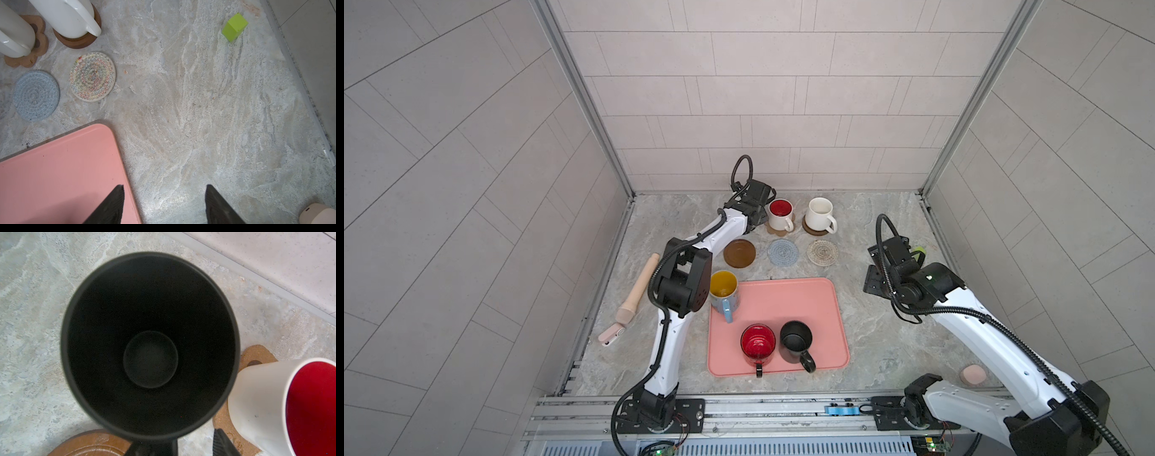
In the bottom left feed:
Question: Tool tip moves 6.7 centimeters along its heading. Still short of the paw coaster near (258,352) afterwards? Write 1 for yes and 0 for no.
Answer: 1

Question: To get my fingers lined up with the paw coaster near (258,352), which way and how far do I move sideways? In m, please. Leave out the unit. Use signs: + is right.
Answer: 0.103

